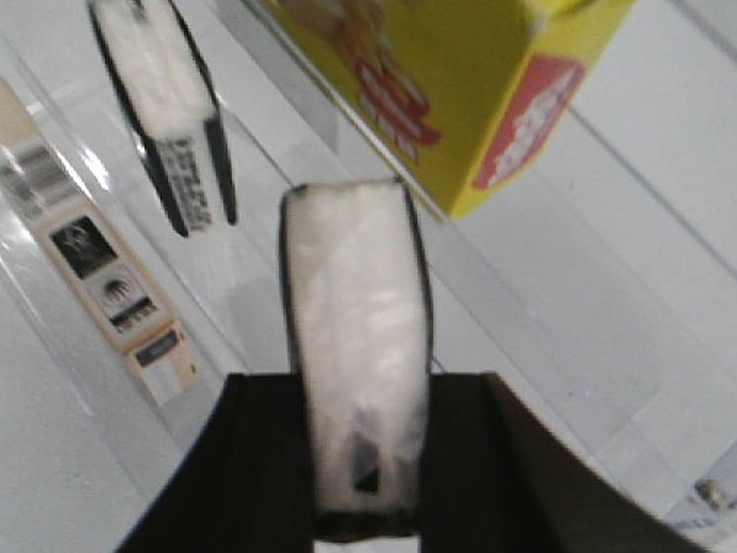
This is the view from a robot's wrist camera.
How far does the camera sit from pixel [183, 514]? approximately 8.3 centimetres
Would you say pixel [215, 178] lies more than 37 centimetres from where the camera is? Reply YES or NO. NO
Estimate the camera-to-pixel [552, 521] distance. approximately 7.9 centimetres
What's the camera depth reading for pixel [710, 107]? approximately 43.7 centimetres
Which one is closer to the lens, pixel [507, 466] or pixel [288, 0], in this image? pixel [507, 466]
